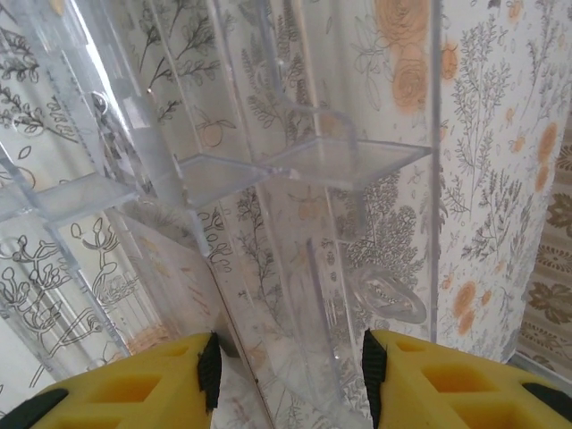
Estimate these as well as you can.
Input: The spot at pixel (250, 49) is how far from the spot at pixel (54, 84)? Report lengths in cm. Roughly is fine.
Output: 7 centimetres
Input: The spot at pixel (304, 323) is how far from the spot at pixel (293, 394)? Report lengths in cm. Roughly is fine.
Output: 6 centimetres
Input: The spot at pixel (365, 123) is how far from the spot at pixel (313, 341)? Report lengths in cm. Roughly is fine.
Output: 14 centimetres
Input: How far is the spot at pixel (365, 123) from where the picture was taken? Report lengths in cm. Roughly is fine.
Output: 20 centimetres
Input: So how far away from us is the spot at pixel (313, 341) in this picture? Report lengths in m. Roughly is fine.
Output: 0.22 metres
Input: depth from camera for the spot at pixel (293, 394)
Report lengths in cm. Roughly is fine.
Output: 23 centimetres
